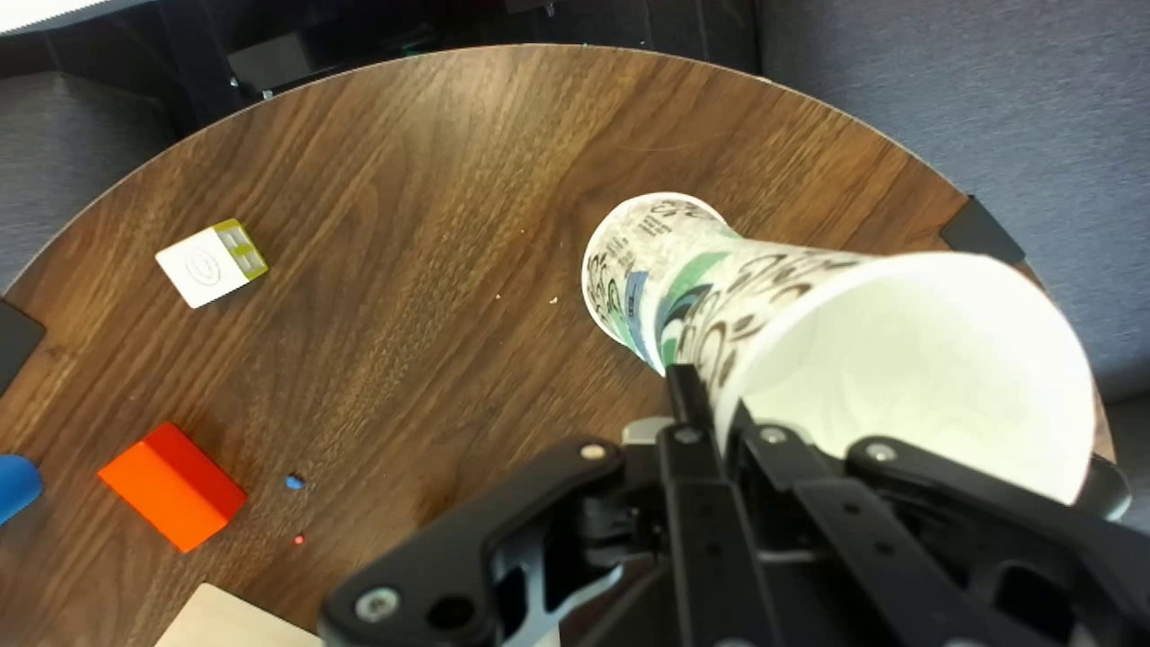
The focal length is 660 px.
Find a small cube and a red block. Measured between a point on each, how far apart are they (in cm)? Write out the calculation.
Small cube: pixel (211, 261), depth ≈ 30.6 cm
Red block: pixel (170, 485), depth ≈ 33.1 cm
Difference across the image ≈ 11.5 cm
Depth difference = 33.1 − 30.6 = 2.5 cm
Total distance = √(difference across the image² + depth difference²) = √(11.5² + 2.5²) = 11.8 cm
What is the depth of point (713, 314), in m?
0.173
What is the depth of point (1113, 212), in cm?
103.2
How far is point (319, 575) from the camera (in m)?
0.390
